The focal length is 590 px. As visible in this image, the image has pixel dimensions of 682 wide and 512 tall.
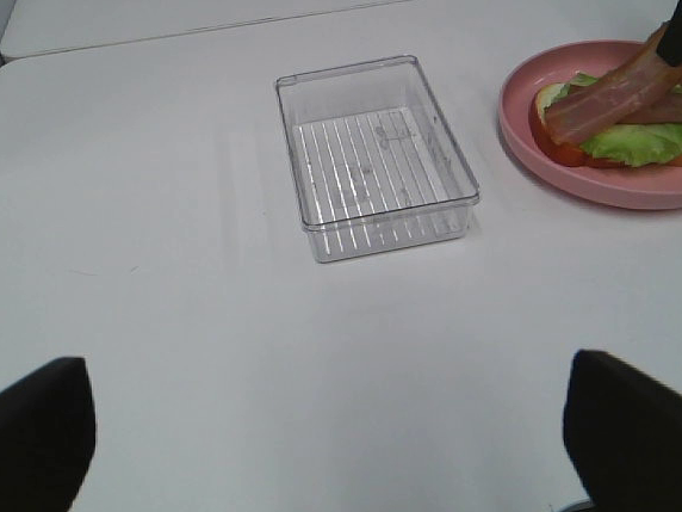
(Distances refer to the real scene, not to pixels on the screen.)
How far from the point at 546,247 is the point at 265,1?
47.4cm

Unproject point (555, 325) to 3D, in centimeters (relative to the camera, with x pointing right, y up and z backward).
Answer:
(14.8, -4.8, -41.4)

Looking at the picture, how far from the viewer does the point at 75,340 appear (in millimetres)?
429

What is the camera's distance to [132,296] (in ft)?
1.478

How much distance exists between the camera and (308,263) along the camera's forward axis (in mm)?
461

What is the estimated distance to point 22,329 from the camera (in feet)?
1.435

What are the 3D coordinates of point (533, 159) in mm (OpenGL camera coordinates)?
(159, 80, -489)

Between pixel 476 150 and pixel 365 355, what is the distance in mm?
229

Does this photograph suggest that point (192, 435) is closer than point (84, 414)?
No

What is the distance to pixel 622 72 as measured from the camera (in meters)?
0.486

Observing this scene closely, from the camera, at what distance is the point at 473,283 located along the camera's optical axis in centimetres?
44.0

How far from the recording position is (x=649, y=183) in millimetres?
482

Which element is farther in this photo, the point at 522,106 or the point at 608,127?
the point at 522,106

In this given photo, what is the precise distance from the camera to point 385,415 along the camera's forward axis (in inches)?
14.92

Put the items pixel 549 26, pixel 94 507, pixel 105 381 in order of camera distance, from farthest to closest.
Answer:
pixel 549 26 → pixel 105 381 → pixel 94 507

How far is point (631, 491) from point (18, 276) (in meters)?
0.479

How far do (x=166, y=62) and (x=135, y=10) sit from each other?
0.440 feet

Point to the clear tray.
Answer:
(378, 159)
